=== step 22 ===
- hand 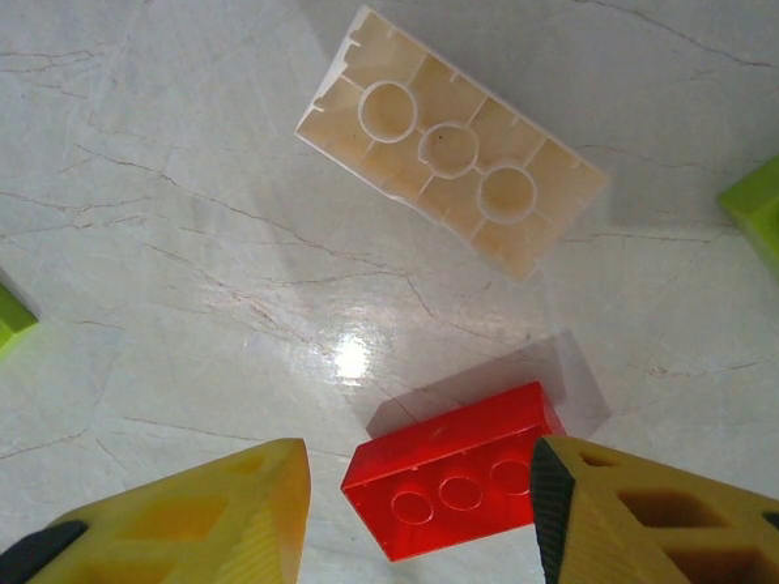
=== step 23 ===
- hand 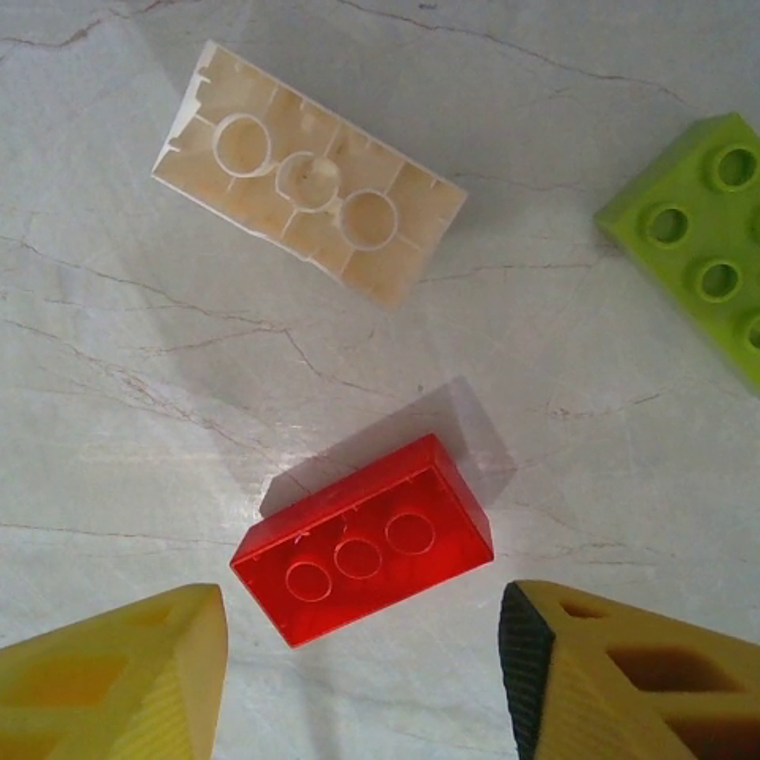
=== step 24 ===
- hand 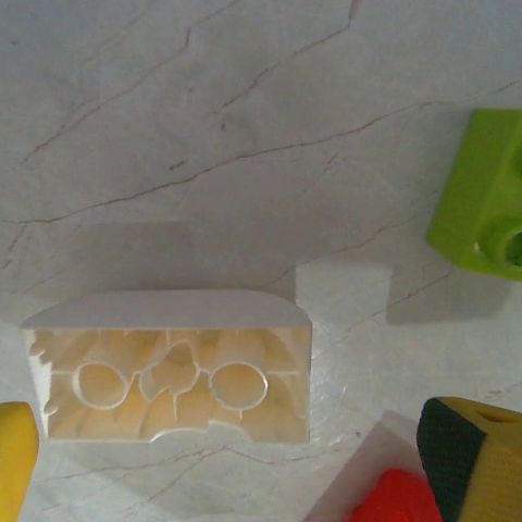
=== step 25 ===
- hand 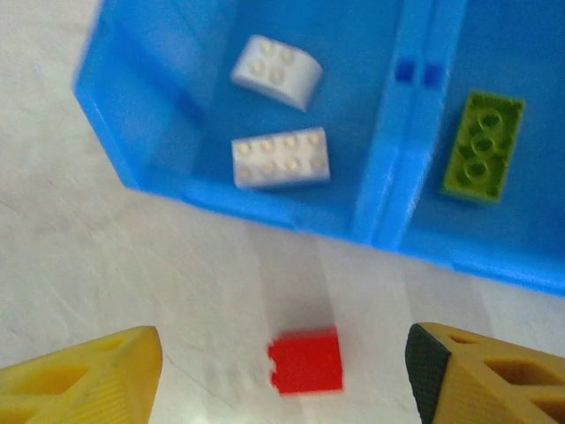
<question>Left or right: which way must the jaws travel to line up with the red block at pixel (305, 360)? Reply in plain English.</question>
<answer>The answer is right.</answer>
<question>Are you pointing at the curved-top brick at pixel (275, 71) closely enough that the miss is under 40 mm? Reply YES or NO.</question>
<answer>NO</answer>
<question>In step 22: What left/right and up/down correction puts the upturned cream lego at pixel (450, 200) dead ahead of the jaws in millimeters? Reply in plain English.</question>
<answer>That's 7 mm to the right and 34 mm up.</answer>
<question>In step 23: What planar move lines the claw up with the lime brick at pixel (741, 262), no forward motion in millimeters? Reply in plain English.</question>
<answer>You'd go 82 mm to the right and 37 mm up.</answer>
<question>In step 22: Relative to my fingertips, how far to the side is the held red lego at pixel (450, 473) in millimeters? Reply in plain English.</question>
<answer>For the held red lego at pixel (450, 473): 9 mm to the right.</answer>
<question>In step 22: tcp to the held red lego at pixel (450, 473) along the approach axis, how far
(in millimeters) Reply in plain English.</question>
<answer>About 37 mm along the axis.</answer>
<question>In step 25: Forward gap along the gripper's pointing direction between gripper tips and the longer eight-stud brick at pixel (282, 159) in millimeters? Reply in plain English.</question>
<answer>156 mm.</answer>
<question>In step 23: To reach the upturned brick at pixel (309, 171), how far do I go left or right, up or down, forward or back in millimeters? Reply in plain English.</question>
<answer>12 mm to the left, 53 mm up and 77 mm forward, gripper frame.</answer>
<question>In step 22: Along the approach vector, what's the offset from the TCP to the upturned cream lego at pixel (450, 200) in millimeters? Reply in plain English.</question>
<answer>That'd be 50 mm.</answer>
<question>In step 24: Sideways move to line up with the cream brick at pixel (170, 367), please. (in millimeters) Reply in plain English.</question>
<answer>14 mm to the left, more or less.</answer>
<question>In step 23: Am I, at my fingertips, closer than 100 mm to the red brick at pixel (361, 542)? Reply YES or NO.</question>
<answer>YES</answer>
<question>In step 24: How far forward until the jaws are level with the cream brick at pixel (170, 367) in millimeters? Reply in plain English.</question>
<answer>Roughly 13 mm ahead of the tips.</answer>
